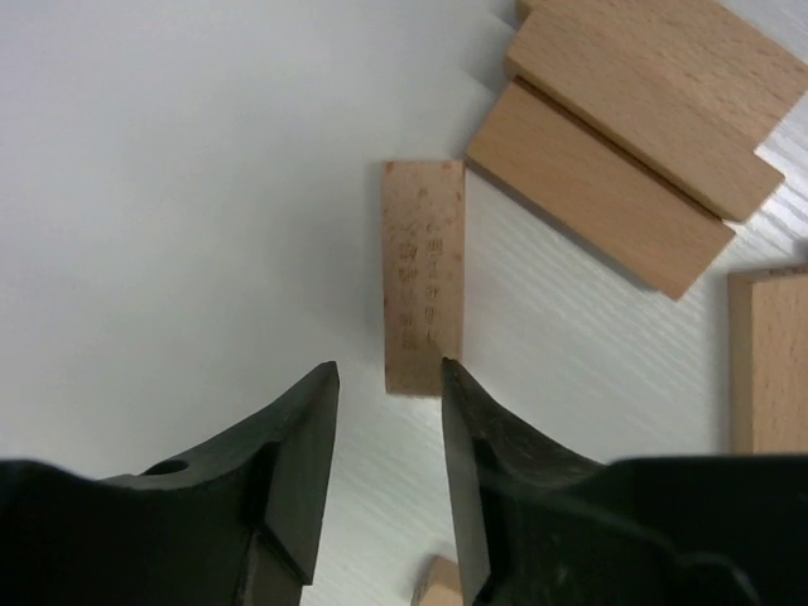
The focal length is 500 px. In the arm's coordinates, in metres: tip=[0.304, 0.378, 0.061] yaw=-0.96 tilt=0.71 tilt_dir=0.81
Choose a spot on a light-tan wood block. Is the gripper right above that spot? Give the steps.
Light-tan wood block: at (424, 192)
Going straight down, the gripper lands at: (398, 357)
Gap right in the image ≈ 0.010 m
Gap up in the image ≈ 0.052 m
Image right, in the arm's axes = (cos(yaw), sin(yaw)) = (cos(-0.96), sin(-0.96)) = (0.574, -0.819)
Image up, in the arm's axes = (-sin(yaw), cos(yaw)) = (0.819, 0.574)
Move = gap right * image right + gap up * image up = 0.010 * (0.574, -0.819) + 0.052 * (0.819, 0.574) = (0.048, 0.022) m
Goal = tip + move = (0.304, 0.378) + (0.048, 0.022) = (0.352, 0.400) m
Distance to move = sqrt(0.048^2 + 0.022^2) = 0.053 m
Lined up (within 0.02 m)? 0.053 >= 0.02, so no
